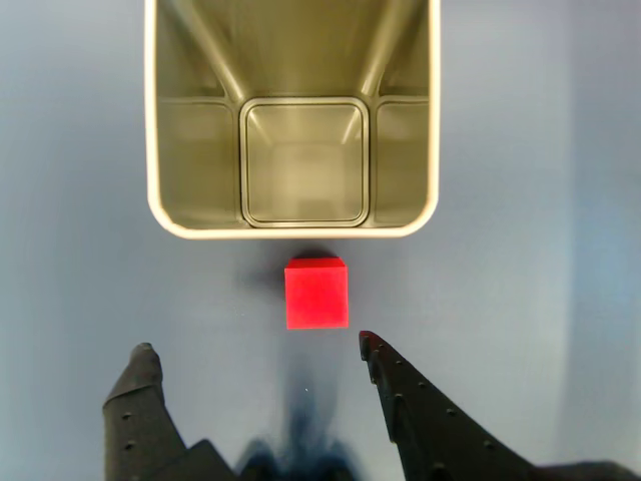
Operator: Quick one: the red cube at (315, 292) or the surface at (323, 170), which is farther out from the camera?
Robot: That's the surface at (323, 170).
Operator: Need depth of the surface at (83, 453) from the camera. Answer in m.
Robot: The camera is 0.187 metres from the surface at (83, 453).
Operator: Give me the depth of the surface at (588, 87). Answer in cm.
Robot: Somewhere near 16.4 centimetres.
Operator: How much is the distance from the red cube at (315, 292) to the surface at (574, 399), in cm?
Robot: I get 22.5 centimetres.
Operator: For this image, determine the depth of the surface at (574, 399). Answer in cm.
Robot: Close to 18.5 centimetres.
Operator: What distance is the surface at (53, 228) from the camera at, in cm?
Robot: It's about 16.8 centimetres away.
